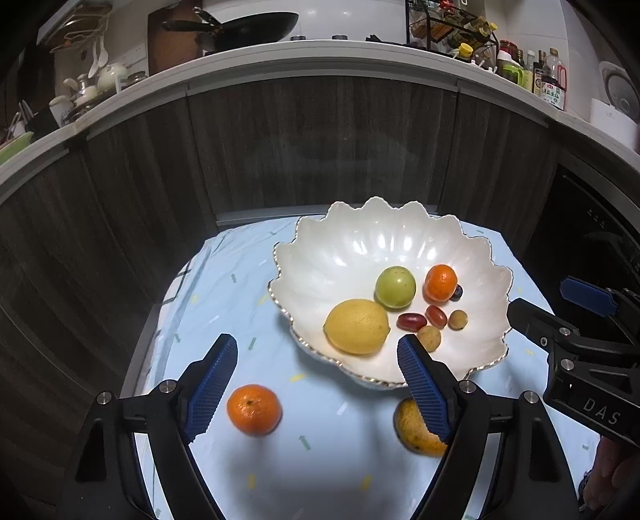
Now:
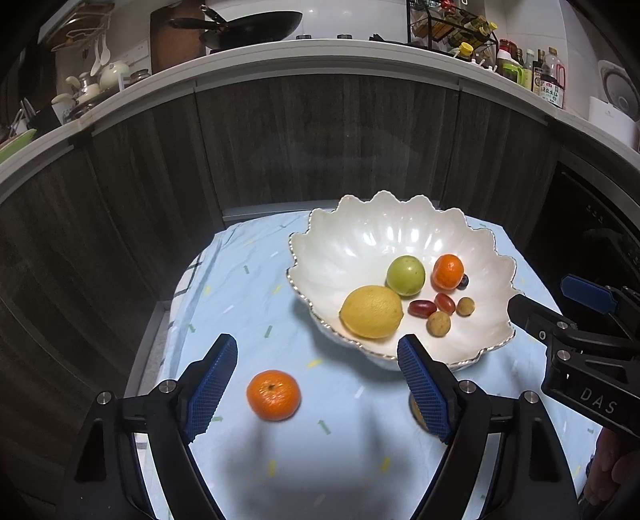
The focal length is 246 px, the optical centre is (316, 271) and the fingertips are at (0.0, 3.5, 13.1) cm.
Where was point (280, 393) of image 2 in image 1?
[259, 409]
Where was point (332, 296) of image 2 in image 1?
[317, 308]
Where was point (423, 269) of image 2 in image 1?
[413, 280]
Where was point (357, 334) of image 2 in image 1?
[341, 349]
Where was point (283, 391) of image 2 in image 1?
[261, 407]
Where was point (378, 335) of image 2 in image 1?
[363, 351]
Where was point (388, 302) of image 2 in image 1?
[372, 317]
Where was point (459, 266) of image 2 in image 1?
[451, 277]
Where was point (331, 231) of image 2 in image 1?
[320, 239]
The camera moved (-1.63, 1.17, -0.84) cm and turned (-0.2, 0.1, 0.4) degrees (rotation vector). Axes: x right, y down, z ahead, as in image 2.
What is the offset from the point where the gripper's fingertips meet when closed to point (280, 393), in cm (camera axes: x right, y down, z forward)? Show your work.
In image 1: (259, 409)
Lens distortion: too large to triangulate
Estimated depth ~ 18.2 cm
Right of the camera ~ -3.0 cm
Down from the camera ~ 10.0 cm
From the fingertips = (right, down, depth) - fingertips = (-3.0, 10.0, 18.2) - (0.0, 3.5, 13.1) = (-3.0, 6.5, 5.1) cm
Would the fingertips close on that exact spot? no
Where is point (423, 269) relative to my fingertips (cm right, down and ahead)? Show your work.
In image 1: (413, 280)
Lens distortion: too large to triangulate
Estimated depth ~ 27.2 cm
Right of the camera ~ 12.5 cm
Down from the camera ~ -0.3 cm
From the fingertips = (right, down, depth) - fingertips = (12.5, -0.3, 27.2) - (0.0, 3.5, 13.1) = (12.5, -3.8, 14.1) cm
Would the fingertips close on that exact spot? no
